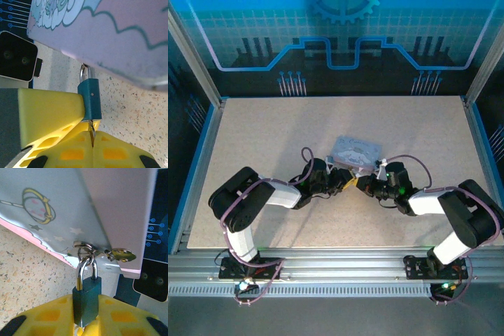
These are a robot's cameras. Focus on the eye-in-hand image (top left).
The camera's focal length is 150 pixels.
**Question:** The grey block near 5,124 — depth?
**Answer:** 89 millimetres

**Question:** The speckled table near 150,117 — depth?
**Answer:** 124 millimetres

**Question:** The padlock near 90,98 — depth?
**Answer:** 90 millimetres

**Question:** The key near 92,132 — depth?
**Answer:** 88 millimetres

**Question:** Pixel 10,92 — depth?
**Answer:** 90 millimetres

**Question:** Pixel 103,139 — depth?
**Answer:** 80 millimetres

